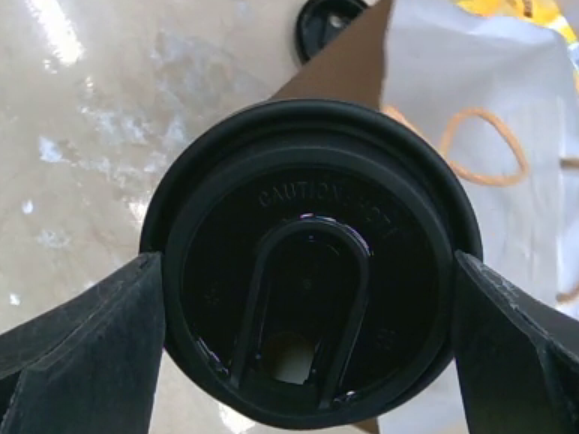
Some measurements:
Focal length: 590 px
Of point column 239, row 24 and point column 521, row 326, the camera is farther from point column 239, row 24.
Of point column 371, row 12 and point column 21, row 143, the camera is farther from point column 21, row 143.
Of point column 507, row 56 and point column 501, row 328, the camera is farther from point column 507, row 56.
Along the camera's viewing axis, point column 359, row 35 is 31 cm out.
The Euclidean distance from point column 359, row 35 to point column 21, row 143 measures 30 cm.
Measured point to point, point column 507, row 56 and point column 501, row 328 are 24 cm apart.
